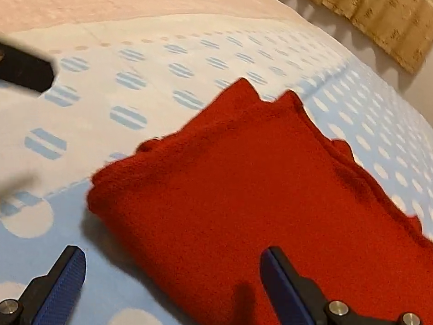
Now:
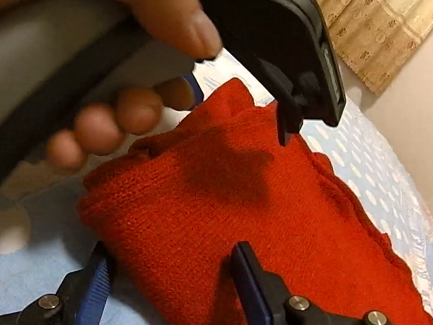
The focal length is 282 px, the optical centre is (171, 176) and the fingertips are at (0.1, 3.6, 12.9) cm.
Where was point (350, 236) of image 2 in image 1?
[370, 220]
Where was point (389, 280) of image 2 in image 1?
[418, 263]
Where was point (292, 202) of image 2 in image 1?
[304, 189]
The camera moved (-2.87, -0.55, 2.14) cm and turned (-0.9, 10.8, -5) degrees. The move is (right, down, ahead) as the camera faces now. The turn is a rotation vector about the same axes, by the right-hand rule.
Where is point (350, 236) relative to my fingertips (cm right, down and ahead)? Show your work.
Same point in image 1: (370, 220)
Lens distortion: too large to triangulate
Depth: about 21.9 cm
Right of the camera: about 16.7 cm
Down from the camera: about 5.6 cm
From the fingertips = (right, down, depth) - fingertips = (16.7, 5.6, 21.9) - (0.1, 3.6, 12.9) = (16.6, 2.0, 9.0) cm
Would the fingertips close on that exact spot? no
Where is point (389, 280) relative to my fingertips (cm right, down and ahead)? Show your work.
Same point in image 1: (418, 263)
Lens distortion: too large to triangulate
Depth: about 21.7 cm
Right of the camera: about 23.3 cm
Down from the camera: about 11.1 cm
From the fingertips = (right, down, depth) - fingertips = (23.3, 11.1, 21.7) - (0.1, 3.6, 12.9) = (23.2, 7.5, 8.8) cm
Would the fingertips close on that exact spot? no
